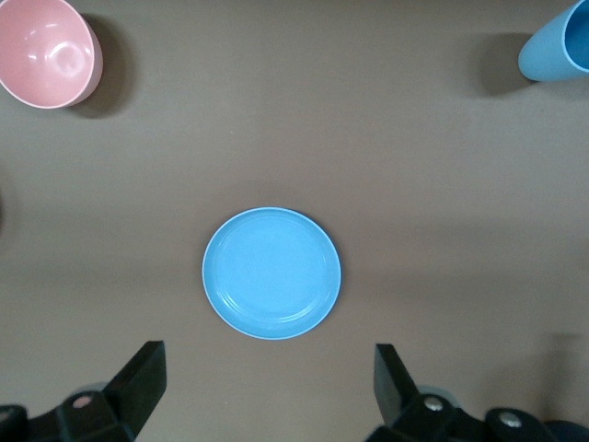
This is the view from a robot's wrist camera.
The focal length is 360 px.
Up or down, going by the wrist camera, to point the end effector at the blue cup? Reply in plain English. Up, in the camera frame.
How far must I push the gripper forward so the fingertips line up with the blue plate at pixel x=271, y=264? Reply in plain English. I'd say 357 mm.
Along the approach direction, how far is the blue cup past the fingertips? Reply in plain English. Roughly 250 mm.
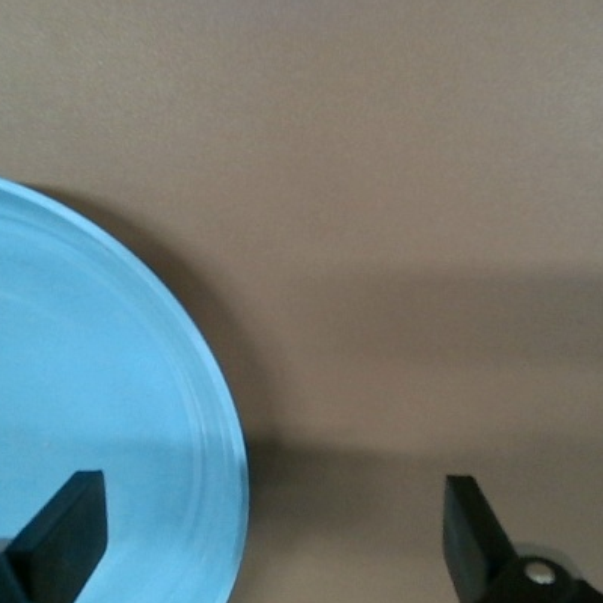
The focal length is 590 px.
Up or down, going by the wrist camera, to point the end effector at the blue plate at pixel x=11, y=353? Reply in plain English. Up, in the camera frame.
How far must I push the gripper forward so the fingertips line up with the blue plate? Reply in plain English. I'd say 34 mm.
